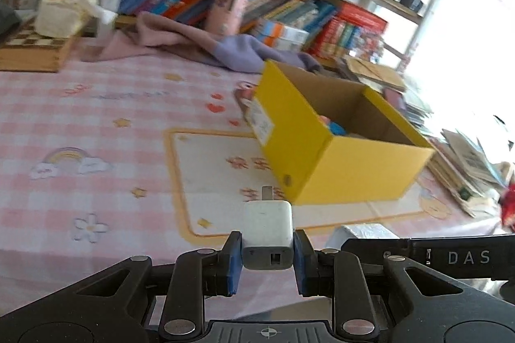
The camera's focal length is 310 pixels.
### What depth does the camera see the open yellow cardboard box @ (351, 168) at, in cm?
about 39.5 cm

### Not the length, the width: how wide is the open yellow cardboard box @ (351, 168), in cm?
about 30.3 cm

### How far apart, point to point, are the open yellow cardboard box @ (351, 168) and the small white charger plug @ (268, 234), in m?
about 0.292 m

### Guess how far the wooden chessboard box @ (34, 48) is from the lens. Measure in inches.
about 15.6 in

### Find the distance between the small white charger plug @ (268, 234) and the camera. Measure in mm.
about 125 mm

